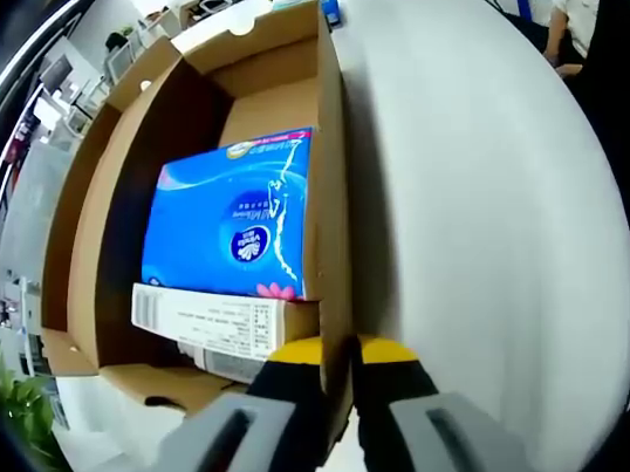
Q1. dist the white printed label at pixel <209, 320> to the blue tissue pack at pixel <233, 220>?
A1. It's about 55 mm.

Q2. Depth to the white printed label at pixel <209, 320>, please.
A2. About 112 mm.

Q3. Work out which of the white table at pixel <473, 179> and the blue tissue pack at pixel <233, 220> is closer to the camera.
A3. That's the blue tissue pack.

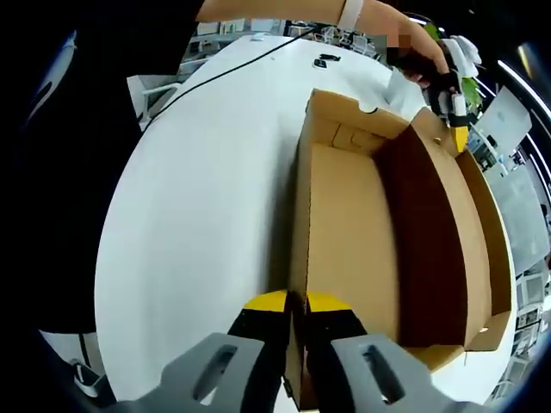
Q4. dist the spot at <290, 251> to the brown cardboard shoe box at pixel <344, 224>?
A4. It's about 71 mm.

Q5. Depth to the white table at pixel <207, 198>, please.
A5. About 198 mm.

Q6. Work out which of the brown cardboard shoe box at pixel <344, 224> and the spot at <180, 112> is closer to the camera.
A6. That's the brown cardboard shoe box at pixel <344, 224>.

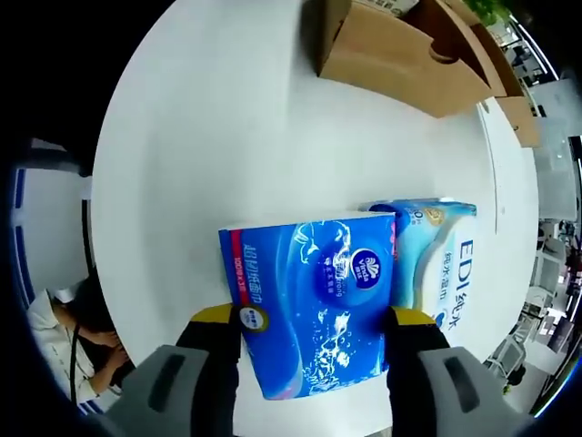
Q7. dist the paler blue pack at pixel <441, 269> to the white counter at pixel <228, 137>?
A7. It's about 180 mm.

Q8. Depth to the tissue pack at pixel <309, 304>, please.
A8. About 90 mm.

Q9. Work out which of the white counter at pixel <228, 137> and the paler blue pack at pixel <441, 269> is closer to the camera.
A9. That's the paler blue pack.

